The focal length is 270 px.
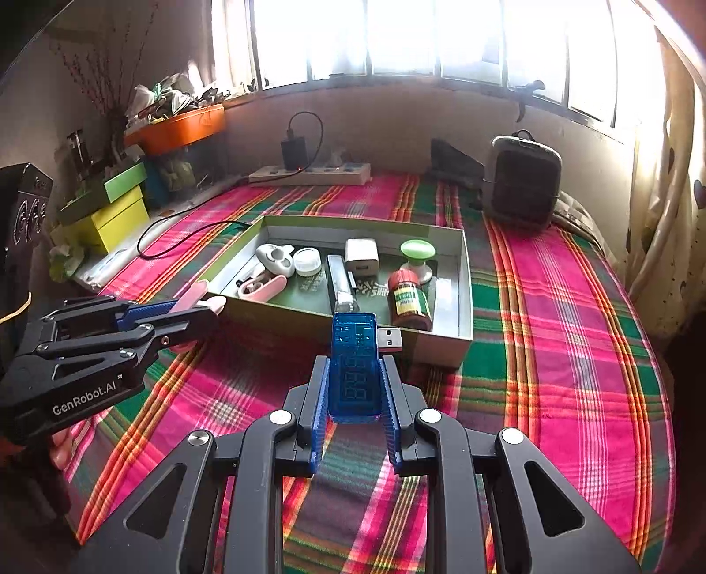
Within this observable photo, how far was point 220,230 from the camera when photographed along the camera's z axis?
38.2cm

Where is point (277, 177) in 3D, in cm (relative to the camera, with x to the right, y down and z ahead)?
(-15.1, -24.4, 50.5)

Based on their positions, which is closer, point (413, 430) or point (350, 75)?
point (413, 430)

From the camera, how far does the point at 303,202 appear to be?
0.42 metres

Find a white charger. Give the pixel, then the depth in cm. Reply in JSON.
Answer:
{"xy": [361, 260], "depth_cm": 25.9}

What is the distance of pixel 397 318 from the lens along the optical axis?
0.628ft

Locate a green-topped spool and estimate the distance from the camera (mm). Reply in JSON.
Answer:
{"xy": [417, 255], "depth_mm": 240}

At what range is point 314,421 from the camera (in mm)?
78

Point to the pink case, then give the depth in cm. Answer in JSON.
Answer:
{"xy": [198, 294], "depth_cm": 15.0}

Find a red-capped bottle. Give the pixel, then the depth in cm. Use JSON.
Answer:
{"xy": [409, 304], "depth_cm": 19.4}

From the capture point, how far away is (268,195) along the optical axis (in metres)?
0.48

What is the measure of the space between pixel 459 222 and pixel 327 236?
0.623 feet

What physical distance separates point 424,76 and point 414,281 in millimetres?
464

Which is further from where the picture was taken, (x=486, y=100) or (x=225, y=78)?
(x=225, y=78)

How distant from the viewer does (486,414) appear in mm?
158

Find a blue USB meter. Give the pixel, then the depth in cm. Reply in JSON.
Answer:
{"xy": [354, 366], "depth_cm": 11.8}

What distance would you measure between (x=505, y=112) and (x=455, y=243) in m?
0.37

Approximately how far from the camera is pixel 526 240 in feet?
1.05

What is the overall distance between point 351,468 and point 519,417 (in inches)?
4.73

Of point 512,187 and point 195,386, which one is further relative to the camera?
point 512,187

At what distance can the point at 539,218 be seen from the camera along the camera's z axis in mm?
316

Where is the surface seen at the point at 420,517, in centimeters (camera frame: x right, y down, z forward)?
(3.9, 12.7, 11.4)
